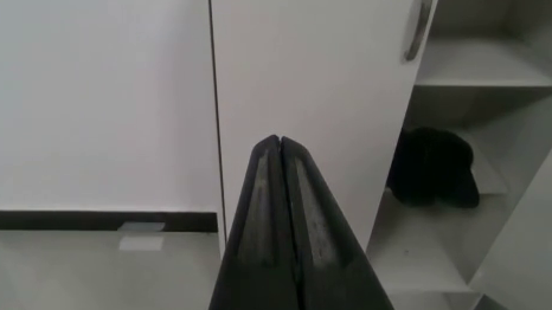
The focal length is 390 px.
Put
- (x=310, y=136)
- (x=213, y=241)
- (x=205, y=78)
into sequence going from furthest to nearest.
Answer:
(x=213, y=241), (x=205, y=78), (x=310, y=136)

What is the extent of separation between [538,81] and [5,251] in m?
1.021

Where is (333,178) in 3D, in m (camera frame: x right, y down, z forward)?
(0.075, 0.031, 0.518)

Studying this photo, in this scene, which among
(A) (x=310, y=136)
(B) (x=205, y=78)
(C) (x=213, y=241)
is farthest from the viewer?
(C) (x=213, y=241)

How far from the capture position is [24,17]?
0.549 meters

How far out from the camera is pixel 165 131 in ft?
2.341

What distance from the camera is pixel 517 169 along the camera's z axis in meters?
0.603

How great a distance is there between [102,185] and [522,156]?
29.93 inches

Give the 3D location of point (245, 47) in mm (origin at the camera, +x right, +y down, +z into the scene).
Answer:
(-32, -110, 400)

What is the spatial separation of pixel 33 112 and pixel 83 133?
8.9cm

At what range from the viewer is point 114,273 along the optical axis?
0.790 m

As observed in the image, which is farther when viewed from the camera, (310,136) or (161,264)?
(161,264)

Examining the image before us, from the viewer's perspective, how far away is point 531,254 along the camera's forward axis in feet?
1.990

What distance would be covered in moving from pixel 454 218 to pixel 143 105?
627 mm

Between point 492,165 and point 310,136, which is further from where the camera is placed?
point 492,165

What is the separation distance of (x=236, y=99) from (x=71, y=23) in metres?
0.321

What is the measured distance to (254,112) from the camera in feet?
1.460

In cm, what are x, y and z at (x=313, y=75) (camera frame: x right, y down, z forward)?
(4.0, -8.6, 42.8)

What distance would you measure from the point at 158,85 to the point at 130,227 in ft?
1.298

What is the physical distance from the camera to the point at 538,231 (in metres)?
0.586

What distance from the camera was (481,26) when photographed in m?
0.652

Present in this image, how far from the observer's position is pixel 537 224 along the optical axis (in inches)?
22.95

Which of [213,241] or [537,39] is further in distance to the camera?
[213,241]
